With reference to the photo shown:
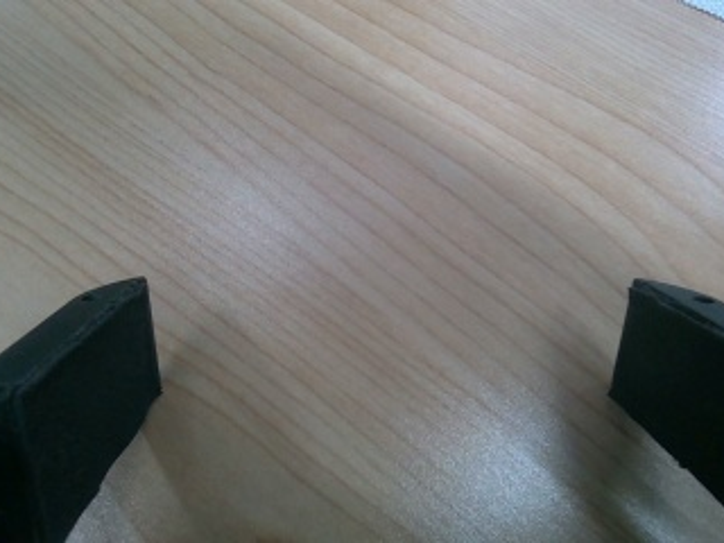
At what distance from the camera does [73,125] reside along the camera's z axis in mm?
127

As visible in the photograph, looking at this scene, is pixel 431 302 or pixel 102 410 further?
pixel 431 302

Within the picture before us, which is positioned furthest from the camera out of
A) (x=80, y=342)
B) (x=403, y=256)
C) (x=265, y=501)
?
(x=403, y=256)

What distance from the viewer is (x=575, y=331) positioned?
0.349ft

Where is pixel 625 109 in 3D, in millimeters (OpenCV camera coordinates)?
(71, -44, 135)

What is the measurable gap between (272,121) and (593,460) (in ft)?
0.353

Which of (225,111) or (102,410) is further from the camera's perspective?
(225,111)

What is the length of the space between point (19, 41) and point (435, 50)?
0.123m

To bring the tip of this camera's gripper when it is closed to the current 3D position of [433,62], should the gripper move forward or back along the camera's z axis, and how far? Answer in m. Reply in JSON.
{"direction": "forward", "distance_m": 0.028}

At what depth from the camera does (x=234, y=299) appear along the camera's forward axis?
10.7 cm

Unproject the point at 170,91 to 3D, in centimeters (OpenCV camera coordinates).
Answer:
(-5.3, -5.0, 13.3)

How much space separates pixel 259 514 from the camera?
0.089 m

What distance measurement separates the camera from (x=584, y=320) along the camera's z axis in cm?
10.8

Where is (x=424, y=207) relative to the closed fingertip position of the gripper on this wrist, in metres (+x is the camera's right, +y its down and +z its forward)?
(0.011, -0.022, 0.006)

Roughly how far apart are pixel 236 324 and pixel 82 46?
10.2 cm

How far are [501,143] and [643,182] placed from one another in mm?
36

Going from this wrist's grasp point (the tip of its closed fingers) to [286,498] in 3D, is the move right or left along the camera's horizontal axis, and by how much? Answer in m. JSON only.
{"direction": "left", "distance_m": 0.018}

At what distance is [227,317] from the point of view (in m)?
0.105

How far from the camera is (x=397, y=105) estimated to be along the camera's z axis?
133mm

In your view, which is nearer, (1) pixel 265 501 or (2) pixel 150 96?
(1) pixel 265 501

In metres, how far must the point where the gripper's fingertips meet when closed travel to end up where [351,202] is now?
0.025

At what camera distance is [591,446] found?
96 millimetres

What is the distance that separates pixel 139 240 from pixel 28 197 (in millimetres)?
32

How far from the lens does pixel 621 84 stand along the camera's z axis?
0.457 feet

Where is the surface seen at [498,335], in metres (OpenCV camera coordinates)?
(0.029, 0.014, 0.105)

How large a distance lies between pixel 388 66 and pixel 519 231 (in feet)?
0.202

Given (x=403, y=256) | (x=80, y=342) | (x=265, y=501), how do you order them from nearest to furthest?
(x=80, y=342) < (x=265, y=501) < (x=403, y=256)
